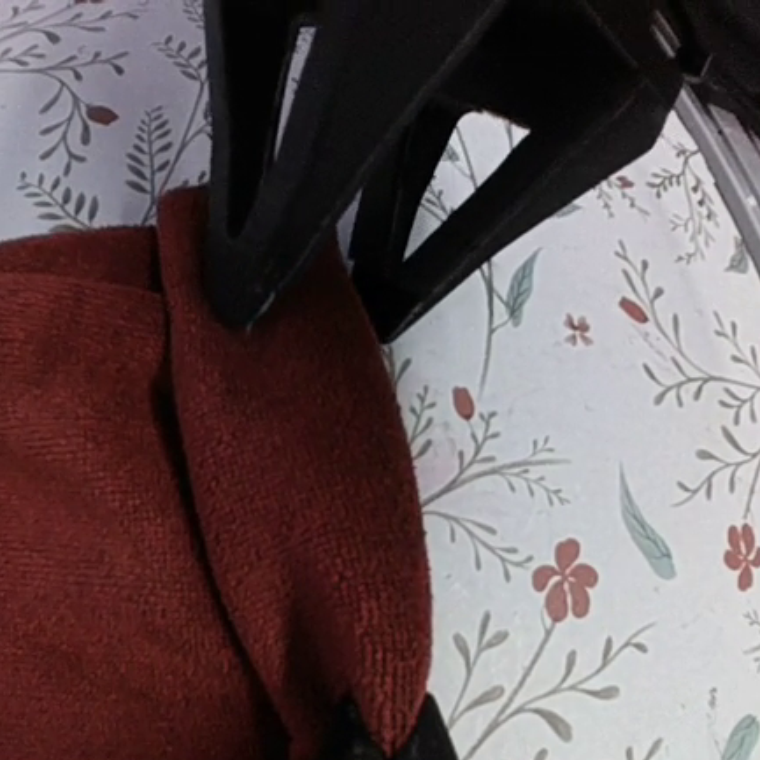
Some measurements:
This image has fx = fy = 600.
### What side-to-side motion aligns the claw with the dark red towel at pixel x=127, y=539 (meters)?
Left by 0.046m

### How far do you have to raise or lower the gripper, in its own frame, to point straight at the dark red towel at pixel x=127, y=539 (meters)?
Up by 0.024m

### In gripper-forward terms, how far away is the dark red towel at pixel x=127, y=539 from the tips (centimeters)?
Approximately 1.7cm

